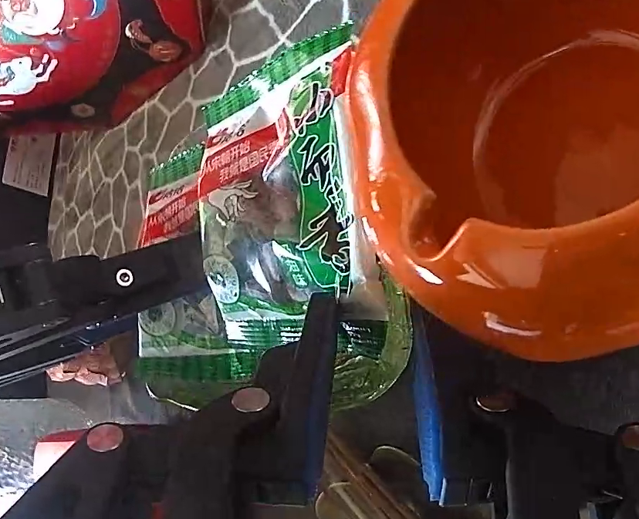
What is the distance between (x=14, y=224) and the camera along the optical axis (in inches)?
13.03

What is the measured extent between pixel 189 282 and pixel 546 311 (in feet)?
0.398

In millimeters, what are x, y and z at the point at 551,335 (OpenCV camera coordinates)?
(33, 12, 62)

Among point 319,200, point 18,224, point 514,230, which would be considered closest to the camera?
point 514,230

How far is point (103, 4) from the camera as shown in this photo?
0.183 metres

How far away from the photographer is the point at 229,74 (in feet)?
0.689

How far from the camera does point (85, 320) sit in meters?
0.139

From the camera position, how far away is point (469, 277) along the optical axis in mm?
64

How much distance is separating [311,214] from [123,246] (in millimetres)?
164

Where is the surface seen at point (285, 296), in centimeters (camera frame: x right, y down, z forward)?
(-0.9, 1.0, 13.3)

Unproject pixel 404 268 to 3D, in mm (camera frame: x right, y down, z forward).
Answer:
(13, 2, 73)

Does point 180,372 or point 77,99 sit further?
point 77,99

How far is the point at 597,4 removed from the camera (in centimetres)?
7.6

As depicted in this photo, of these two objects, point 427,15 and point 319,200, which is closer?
point 427,15

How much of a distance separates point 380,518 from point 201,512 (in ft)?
0.216

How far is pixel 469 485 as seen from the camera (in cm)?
6.9

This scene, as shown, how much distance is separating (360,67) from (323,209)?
0.050 m

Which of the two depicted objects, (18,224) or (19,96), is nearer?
(19,96)

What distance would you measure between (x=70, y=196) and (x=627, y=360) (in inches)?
14.27

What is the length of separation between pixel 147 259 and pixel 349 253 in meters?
0.071

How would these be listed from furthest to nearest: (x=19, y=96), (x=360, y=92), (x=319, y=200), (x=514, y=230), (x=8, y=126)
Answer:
(x=8, y=126), (x=19, y=96), (x=319, y=200), (x=360, y=92), (x=514, y=230)

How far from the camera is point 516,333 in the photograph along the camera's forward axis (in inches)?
2.56

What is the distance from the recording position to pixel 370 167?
0.077 m
